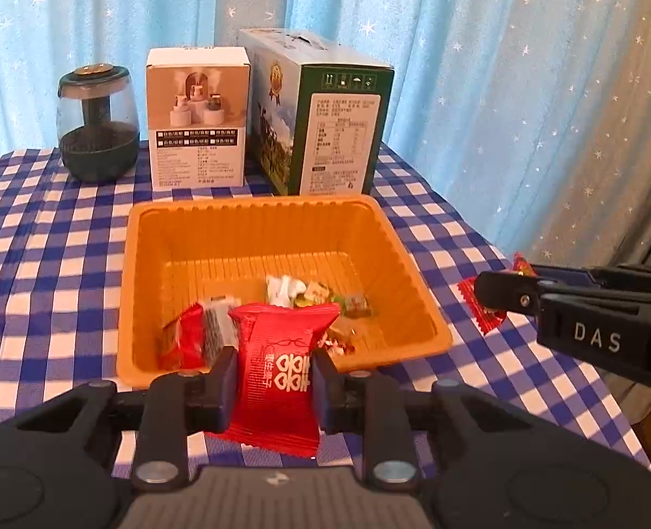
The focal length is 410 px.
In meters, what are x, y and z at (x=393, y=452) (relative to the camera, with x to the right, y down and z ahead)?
(0.013, 0.034, 0.068)

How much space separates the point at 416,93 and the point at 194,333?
70.8 cm

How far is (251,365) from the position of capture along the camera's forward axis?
5.20 inches

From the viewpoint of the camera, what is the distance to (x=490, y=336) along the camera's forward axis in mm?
433

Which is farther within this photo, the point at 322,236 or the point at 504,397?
the point at 322,236

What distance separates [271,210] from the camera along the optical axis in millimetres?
430

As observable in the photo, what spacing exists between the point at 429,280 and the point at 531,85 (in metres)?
0.614

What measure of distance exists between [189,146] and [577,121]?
949 millimetres

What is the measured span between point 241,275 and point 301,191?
152 millimetres

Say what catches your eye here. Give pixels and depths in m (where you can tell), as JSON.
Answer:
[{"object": "red snack packet", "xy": [279, 365], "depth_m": 0.133}, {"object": "dark glass jar", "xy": [97, 126]}, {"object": "green box", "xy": [323, 115], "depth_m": 0.458}, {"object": "orange tray", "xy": [266, 218], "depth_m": 0.434}, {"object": "white box", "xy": [198, 123], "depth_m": 0.489}]

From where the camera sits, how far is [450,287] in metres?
0.482

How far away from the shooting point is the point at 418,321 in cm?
36.9

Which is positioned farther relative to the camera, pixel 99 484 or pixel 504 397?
pixel 504 397

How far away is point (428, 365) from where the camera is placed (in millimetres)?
390

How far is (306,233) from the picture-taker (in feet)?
1.503

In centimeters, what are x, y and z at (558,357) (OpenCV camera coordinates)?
(28.6, 11.1, 42.5)

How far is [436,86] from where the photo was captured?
790mm

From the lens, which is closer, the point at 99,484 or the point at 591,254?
the point at 99,484
